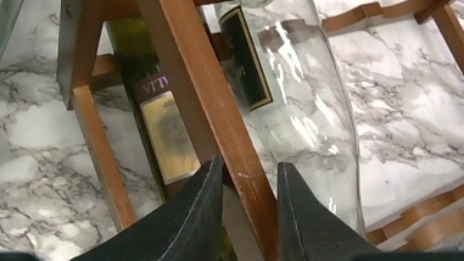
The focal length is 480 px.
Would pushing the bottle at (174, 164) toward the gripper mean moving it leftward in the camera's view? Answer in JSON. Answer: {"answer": "no"}
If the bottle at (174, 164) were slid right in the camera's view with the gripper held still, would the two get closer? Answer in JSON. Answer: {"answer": "yes"}
